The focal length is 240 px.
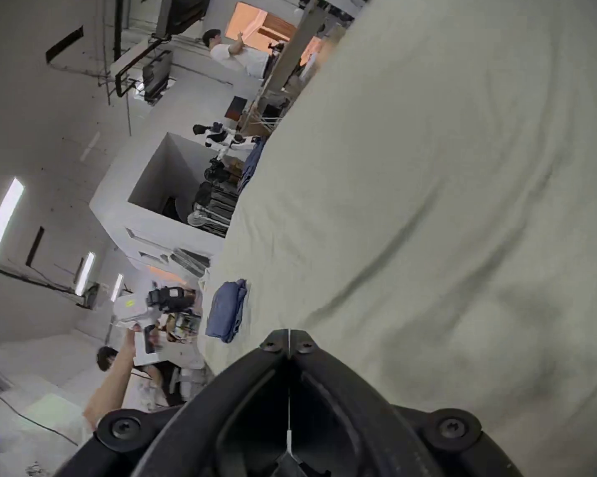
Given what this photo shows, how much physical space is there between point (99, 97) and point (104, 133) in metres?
1.294

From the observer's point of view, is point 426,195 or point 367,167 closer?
point 426,195

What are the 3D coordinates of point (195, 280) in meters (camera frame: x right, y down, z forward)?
(-2.244, 0.940, 4.831)

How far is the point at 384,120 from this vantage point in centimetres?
27.3

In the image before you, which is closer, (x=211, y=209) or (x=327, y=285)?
(x=327, y=285)

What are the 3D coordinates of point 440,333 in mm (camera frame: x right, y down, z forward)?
(97, 65, 135)

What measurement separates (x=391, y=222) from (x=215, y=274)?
1.041m

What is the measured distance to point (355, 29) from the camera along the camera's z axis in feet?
1.786

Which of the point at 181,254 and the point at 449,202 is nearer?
the point at 449,202

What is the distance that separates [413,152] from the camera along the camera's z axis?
8.29 inches

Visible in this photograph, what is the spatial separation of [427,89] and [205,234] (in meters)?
4.527

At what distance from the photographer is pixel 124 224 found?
379.2 centimetres

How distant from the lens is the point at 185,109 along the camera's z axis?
471.2 centimetres

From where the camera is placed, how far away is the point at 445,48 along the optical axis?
7.18 inches

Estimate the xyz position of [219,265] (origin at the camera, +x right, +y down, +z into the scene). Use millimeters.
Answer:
(-383, 135, 1099)

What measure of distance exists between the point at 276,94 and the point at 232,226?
1143 millimetres

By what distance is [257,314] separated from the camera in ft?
1.451

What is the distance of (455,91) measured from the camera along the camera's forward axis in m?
0.168

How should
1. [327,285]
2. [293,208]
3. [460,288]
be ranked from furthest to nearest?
[293,208] > [327,285] > [460,288]

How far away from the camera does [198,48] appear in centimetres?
439.0

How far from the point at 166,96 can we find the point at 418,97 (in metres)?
6.471

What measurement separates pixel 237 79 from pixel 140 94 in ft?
8.277

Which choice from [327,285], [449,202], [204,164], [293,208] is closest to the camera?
[449,202]
